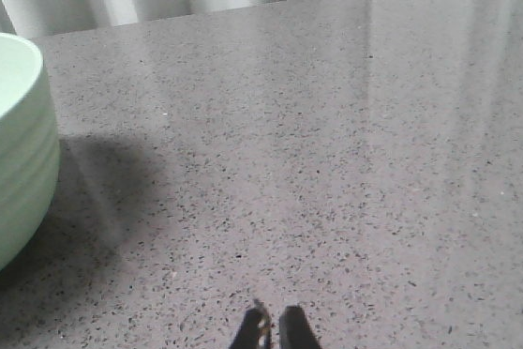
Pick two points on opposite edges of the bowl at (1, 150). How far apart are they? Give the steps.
Real size ≈ 12.6 cm
Edges: (12, 35), (12, 260)
Size in the image = 260 − 35 = 225 px
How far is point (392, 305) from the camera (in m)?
0.215
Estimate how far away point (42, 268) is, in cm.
25.9
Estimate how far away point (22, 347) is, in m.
0.220
